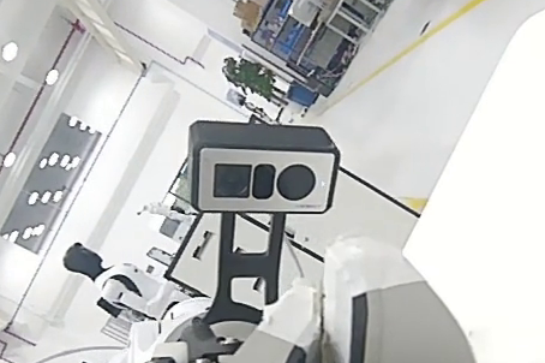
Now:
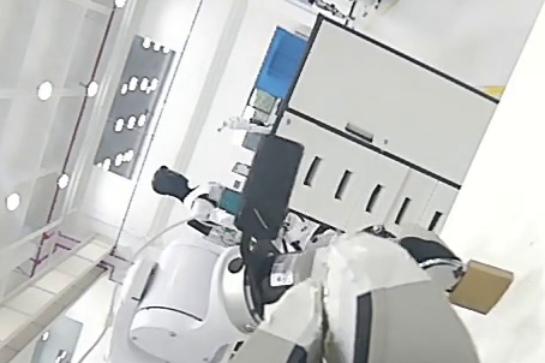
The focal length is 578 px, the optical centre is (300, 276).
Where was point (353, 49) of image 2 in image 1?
hidden
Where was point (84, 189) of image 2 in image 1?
out of view
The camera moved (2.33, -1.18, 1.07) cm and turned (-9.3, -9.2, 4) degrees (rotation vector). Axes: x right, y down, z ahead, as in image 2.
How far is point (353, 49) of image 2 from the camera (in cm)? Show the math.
Same point in image 1: hidden, so can't triangulate
Estimated depth ≈ 236.3 cm
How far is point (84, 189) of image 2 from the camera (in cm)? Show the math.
Same point in image 1: out of view, so can't triangulate
Estimated depth ≈ 676.7 cm
